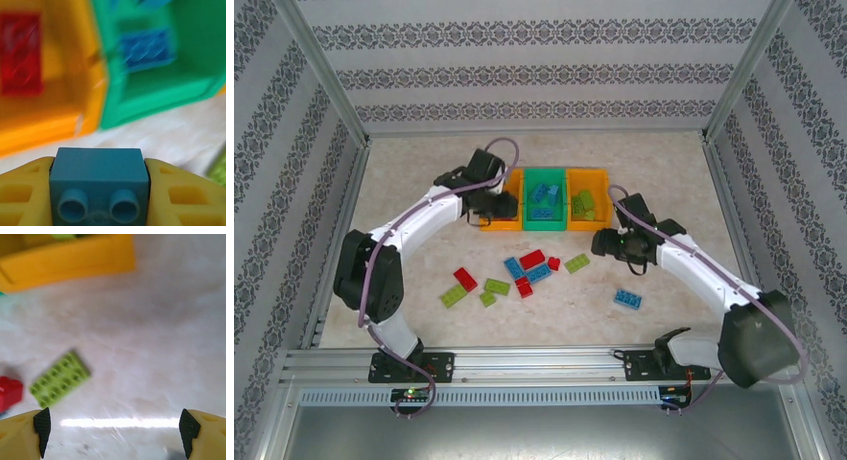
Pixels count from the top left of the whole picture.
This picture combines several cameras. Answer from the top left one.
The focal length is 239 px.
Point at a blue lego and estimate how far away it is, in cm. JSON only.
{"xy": [98, 180], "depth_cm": 6.8}
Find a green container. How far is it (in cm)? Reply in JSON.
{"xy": [162, 101], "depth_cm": 20.3}
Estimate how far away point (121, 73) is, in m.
0.148
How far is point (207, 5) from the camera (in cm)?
20.0
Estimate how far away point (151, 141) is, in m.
0.244
